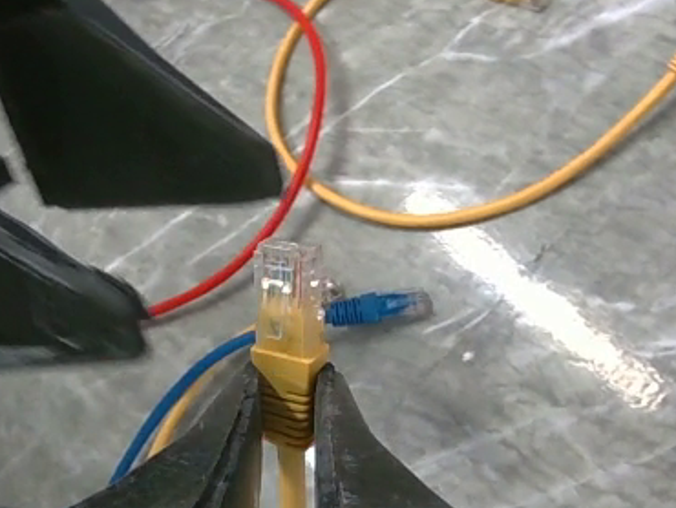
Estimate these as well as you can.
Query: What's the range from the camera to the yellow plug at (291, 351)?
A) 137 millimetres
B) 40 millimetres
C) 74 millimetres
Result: A)
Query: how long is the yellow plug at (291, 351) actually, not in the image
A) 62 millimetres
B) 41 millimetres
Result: B)
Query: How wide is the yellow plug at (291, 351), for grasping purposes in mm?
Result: 14 millimetres
